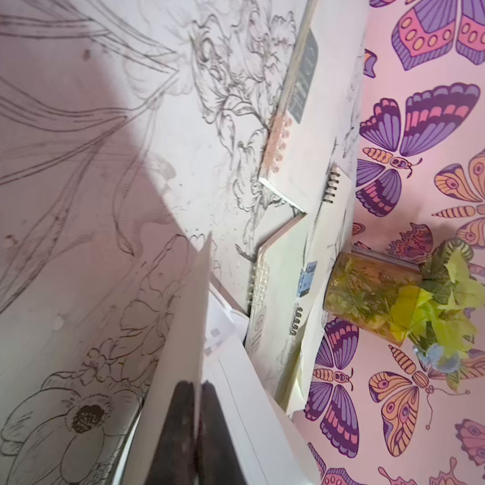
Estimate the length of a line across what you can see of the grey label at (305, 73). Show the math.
True size ~ 7.0 cm
Edge pixels: (293, 116), (315, 39)
Size in pixels = sqrt((315 - 293)**2 + (116 - 39)**2) = 80 px
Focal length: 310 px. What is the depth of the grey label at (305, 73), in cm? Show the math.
Depth = focal length * true size / size in pixels = 310 * 7.0 / 80 = 27.1 cm
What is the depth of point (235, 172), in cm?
23.1
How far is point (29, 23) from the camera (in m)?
0.099
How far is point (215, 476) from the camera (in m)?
0.061
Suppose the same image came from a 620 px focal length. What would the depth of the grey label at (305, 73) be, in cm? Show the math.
Depth = focal length * true size / size in pixels = 620 * 7.0 / 80 = 54.2 cm
